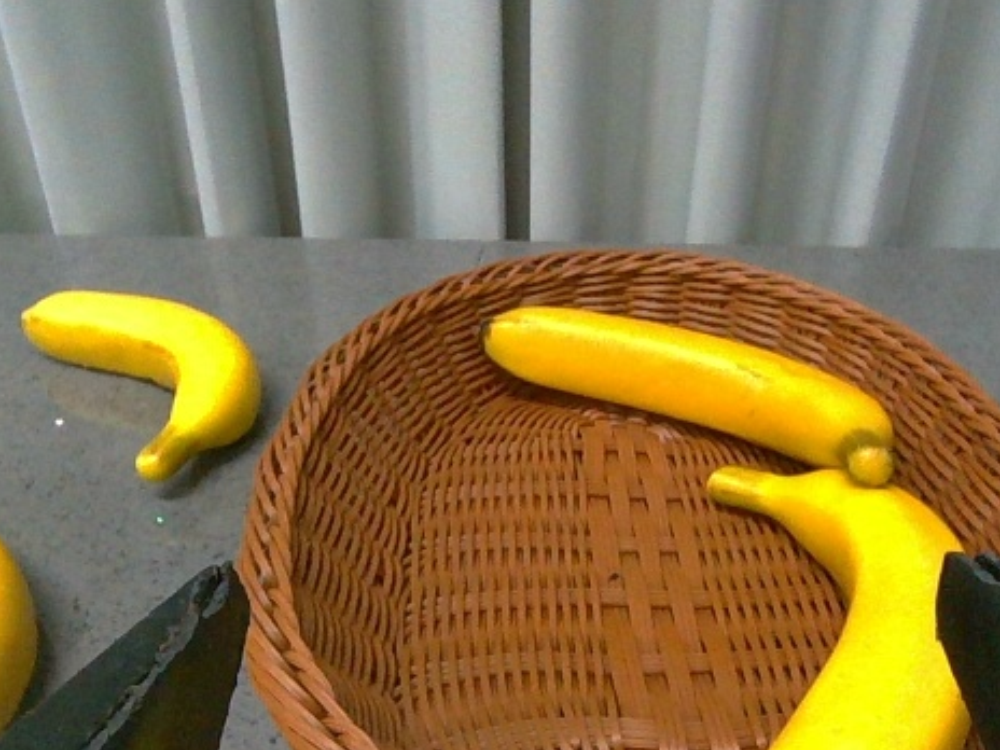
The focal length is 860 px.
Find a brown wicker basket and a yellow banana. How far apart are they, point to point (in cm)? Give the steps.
Brown wicker basket: pixel (531, 658), depth ≈ 27.7 cm
Yellow banana: pixel (742, 389), depth ≈ 35.5 cm
Offset across the image ≈ 12.5 cm
Depth offset = 35.5 - 27.7 = 7.8 cm
Straight-line distance = √(offset across the image² + depth offset²) = √(12.5² + 7.8²) = 14.7 cm
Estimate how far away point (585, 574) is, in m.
0.311
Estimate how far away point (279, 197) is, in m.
0.661
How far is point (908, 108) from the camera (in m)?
0.582
